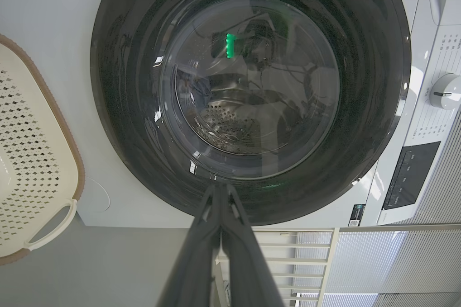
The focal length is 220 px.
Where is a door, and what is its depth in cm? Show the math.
Position in the image: (127, 130)
Edge pixels: (98, 109), (395, 109)
Span in pixels = 395 − 98 = 297 px
Actual span ≈ 42.1 cm
Distance = focal length × actual span / span in pixels = 220 × 42.1 / 297 = 31.2 cm
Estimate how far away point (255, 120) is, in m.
0.372
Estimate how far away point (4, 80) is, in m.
0.315
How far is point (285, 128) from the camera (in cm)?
36.7
